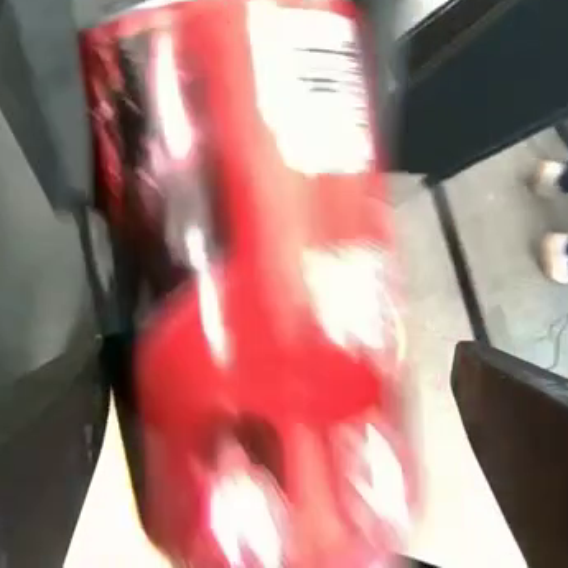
<question>What translation, sideways and vertical only, points the jaws at the red can near (241,223)?</question>
<answer>To point right at the red can near (241,223), I need to shift 0.9 centimetres to the left and 3.3 centimetres up.</answer>
